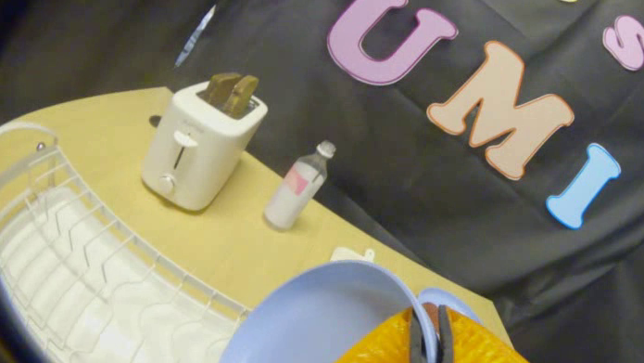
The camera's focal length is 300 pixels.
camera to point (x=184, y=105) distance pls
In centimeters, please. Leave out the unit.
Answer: 42.0
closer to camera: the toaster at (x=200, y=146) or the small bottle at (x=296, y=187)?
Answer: toaster
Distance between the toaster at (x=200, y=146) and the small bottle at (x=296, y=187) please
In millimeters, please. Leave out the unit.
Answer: 206
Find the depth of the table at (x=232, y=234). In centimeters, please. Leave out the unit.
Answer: 53.4
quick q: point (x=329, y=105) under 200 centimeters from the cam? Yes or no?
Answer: yes
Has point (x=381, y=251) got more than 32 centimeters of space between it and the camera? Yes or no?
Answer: yes
